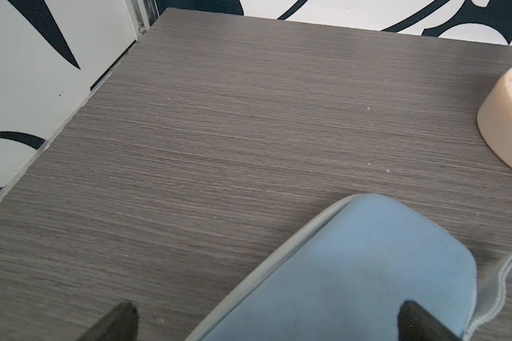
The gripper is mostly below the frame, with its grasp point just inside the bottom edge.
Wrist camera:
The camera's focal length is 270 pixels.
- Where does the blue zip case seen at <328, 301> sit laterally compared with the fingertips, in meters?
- Looks like 0.032 m right.
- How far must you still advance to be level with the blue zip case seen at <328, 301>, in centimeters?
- Roughly 2.2 cm.
